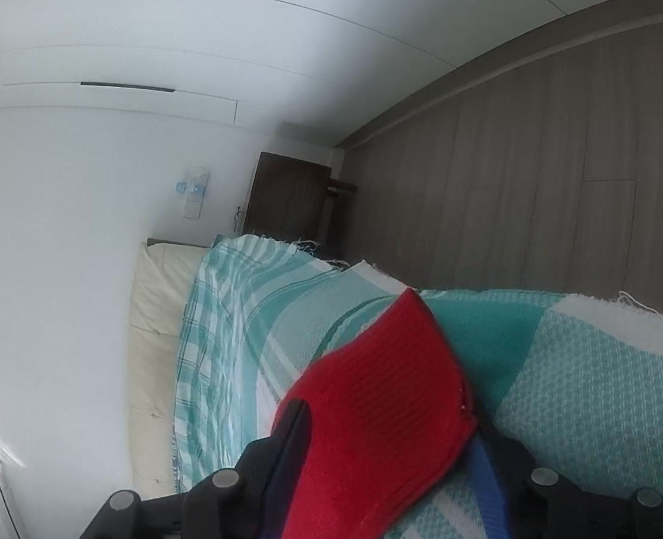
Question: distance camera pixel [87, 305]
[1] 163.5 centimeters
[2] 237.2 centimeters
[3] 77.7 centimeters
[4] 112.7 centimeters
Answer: 1

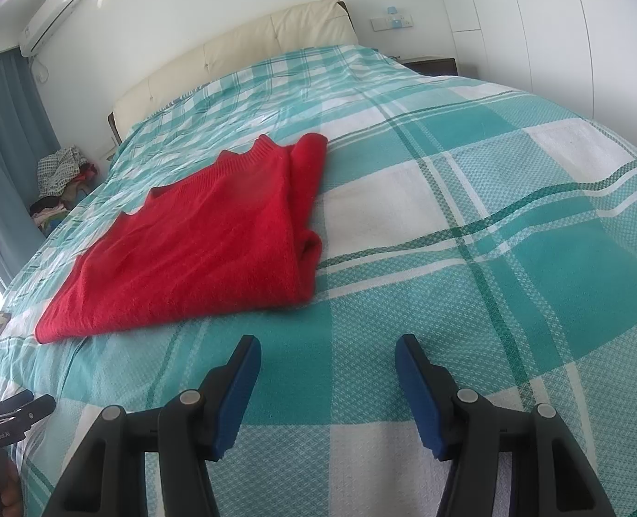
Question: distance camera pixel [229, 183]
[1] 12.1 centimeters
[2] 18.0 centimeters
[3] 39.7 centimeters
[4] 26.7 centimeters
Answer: 4

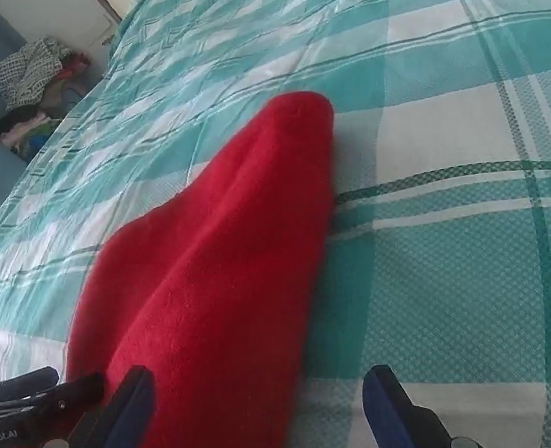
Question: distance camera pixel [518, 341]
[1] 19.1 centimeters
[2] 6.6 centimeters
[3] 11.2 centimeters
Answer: 3

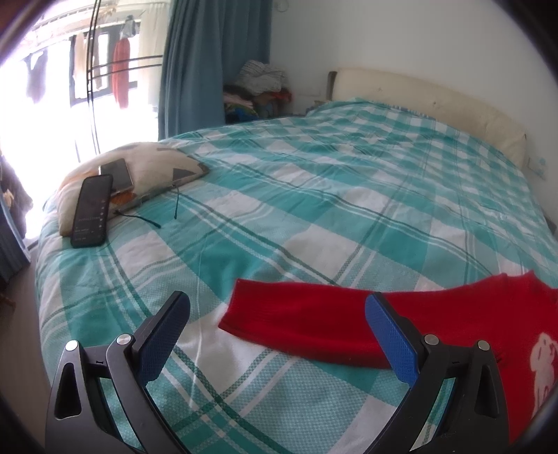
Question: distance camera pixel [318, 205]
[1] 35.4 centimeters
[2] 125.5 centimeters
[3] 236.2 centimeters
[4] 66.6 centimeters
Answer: 1

